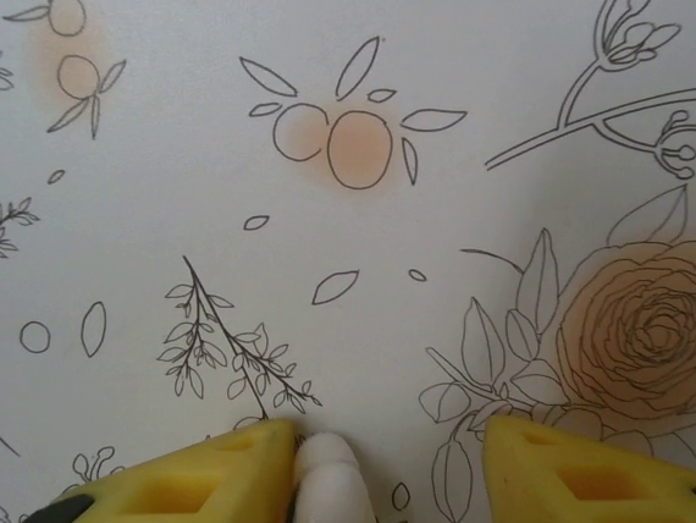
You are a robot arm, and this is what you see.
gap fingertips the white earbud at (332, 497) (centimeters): 2.2
